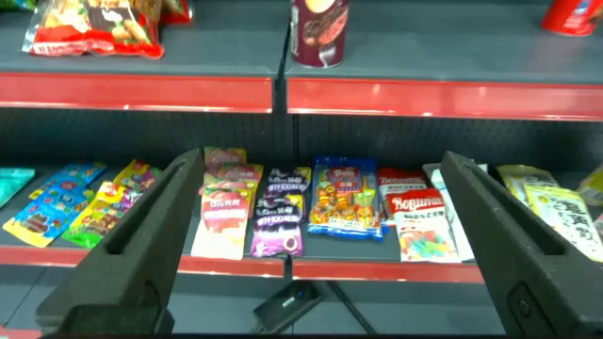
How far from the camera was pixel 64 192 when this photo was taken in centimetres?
76.9

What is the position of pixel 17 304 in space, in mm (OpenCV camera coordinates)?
(-930, 417, 1004)

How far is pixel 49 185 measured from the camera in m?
0.78

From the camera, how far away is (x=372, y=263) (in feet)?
2.13

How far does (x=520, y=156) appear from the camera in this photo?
81.3cm

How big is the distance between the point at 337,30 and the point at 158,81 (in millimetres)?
217

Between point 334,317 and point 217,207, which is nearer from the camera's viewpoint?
point 217,207

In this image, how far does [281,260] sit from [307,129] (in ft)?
1.06

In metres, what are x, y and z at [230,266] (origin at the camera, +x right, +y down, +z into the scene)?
(-0.153, 0.194, 0.660)

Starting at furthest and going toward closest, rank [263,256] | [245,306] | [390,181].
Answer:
1. [245,306]
2. [390,181]
3. [263,256]

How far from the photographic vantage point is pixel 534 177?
31.28 inches

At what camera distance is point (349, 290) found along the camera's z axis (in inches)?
39.73

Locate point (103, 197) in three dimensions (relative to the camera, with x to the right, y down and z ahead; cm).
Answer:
(-48.4, 5.0, 74.5)

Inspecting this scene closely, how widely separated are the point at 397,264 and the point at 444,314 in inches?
18.95

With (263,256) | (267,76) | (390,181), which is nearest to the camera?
(267,76)

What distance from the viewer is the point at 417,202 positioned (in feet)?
2.29

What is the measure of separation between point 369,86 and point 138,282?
12.87 inches

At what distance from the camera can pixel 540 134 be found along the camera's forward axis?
0.77 meters

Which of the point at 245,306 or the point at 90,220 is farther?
the point at 245,306

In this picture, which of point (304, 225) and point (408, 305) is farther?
point (408, 305)

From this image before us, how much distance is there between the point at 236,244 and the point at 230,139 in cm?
29.0

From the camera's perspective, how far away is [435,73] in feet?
1.17

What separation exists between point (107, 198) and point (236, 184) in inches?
12.35
